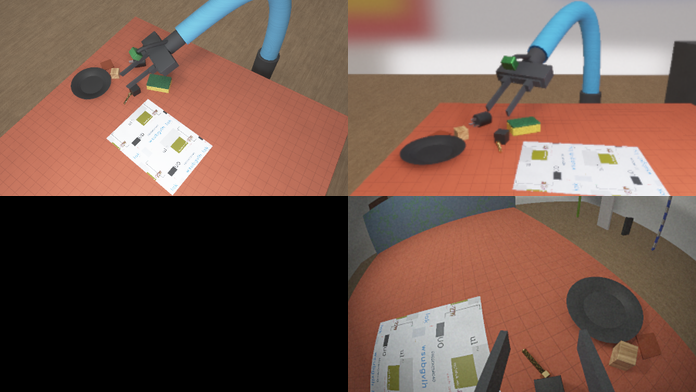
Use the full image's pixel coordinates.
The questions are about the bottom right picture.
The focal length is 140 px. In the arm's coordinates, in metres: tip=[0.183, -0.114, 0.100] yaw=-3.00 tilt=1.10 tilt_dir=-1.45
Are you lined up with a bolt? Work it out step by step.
Bolt: pixel (536, 364)
Where the gripper would land if it went straight down: (541, 368)
Gap right in the picture: about -0.006 m
Gap up in the picture: about 0.005 m
Picture right, in the arm's axes = (cos(yaw), sin(yaw)) = (cos(-3.00), sin(-3.00)) = (-0.990, -0.141)
Picture up, in the arm's axes = (-sin(yaw), cos(yaw)) = (0.141, -0.990)
Move = gap right * picture right + gap up * picture up = -0.006 * (-0.990, -0.141) + 0.005 * (0.141, -0.990) = (0.007, -0.004) m
Goal = tip + move = (0.183, -0.114) + (0.007, -0.004) = (0.190, -0.118) m
Distance to move = sqrt(0.007^2 + (-0.004)^2) = 0.008 m
Lined up (within 0.02 m)? 0.008 < 0.02, so yes
